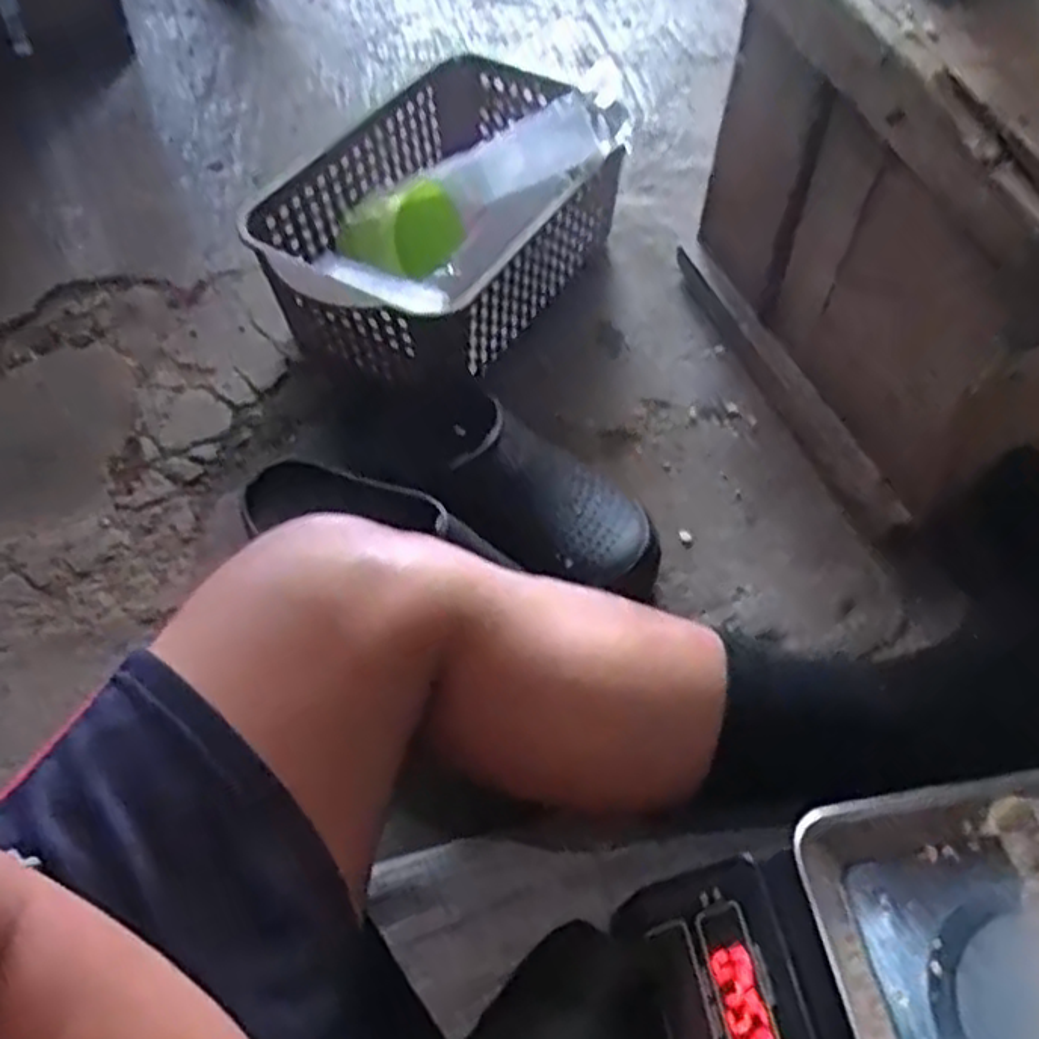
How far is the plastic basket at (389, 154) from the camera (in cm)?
81.6
